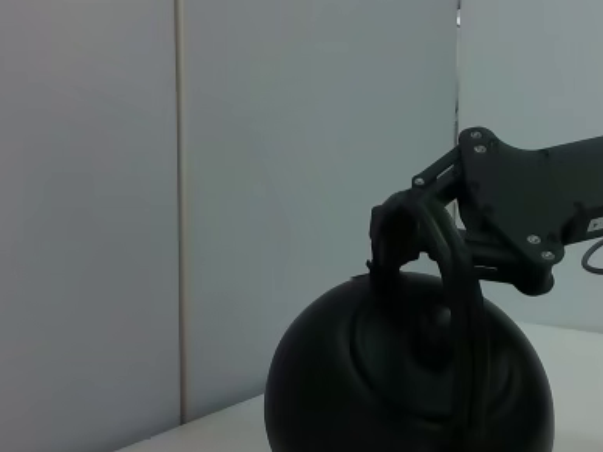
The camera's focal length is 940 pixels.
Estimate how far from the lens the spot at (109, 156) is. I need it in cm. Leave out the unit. 59.1
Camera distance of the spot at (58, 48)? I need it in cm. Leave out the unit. 55.3
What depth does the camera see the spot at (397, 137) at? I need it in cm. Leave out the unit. 86.1
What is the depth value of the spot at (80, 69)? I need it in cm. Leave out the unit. 56.6
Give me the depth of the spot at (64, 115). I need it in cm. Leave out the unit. 56.1
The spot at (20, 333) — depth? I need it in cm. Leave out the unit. 55.2
